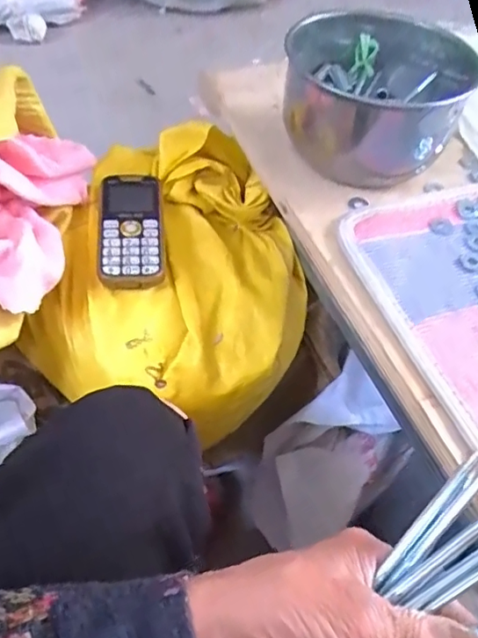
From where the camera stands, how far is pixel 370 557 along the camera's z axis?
26.3cm

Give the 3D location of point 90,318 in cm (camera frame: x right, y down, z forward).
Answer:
(-13.1, 0.0, 47.3)

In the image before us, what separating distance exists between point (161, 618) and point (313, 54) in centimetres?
50.6

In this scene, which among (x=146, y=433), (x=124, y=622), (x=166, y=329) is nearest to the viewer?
(x=124, y=622)

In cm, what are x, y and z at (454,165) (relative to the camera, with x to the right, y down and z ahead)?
(21.7, -15.4, 54.4)

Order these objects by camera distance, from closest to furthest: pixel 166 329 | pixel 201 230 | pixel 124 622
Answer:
1. pixel 124 622
2. pixel 166 329
3. pixel 201 230

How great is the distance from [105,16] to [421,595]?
2.566 metres

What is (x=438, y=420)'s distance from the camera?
1.137ft

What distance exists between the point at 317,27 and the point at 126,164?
0.232 metres

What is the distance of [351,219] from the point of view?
0.464 meters

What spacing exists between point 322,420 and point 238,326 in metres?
0.134

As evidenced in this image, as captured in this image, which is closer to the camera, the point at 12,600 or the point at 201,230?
the point at 12,600

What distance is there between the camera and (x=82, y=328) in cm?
48.1

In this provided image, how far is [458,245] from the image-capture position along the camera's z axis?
45.5cm

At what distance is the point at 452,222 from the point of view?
47.4 centimetres

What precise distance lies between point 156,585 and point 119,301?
271mm

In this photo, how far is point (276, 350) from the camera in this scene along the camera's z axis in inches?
19.30

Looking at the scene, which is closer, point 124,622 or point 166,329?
point 124,622

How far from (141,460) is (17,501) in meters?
0.082

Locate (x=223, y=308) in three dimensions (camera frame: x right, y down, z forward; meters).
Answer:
(-0.015, -0.010, 0.503)

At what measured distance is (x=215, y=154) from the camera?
57.8 centimetres

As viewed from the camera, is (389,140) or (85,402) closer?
(85,402)

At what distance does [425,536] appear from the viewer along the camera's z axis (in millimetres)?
258
